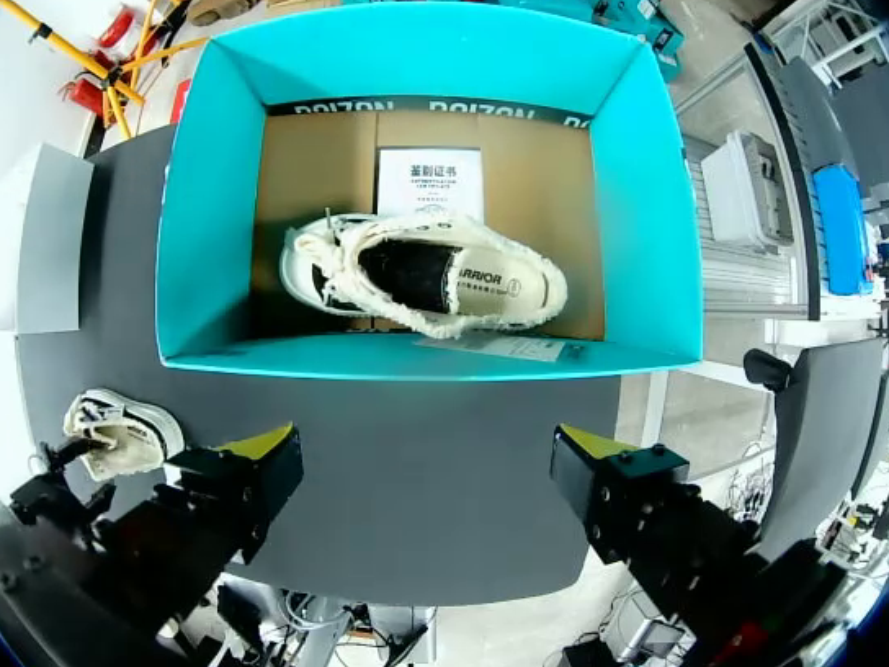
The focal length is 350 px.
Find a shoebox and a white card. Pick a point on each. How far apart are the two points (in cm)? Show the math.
Shoebox: at (579, 143), depth ≈ 33.9 cm
White card: at (415, 177), depth ≈ 34.5 cm
Difference across the image ≈ 19.6 cm
Depth difference = 34.5 − 33.9 = 0.6 cm
Distance = √(difference across the image² + depth difference²) = √(19.6² + 0.6²) = 19.6 cm
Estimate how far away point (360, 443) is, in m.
0.349
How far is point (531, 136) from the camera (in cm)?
33.9
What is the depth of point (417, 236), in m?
0.274
